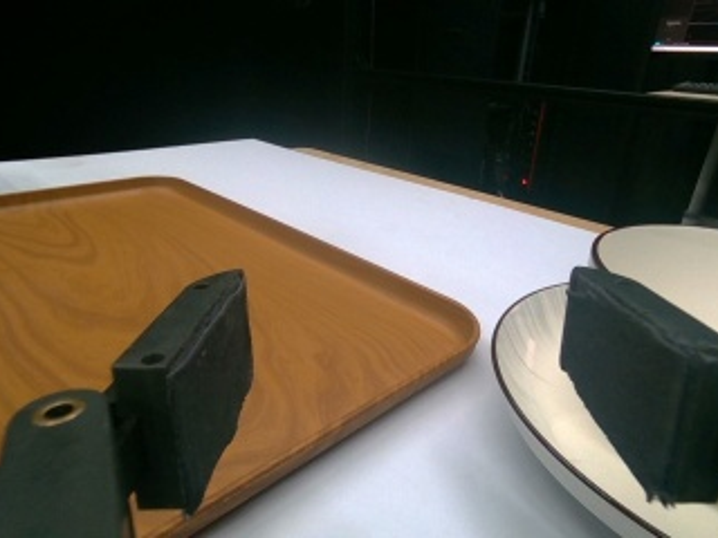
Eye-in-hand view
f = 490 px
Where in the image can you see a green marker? Not in frame
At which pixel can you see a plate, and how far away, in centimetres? x=541, y=393, 20 cm
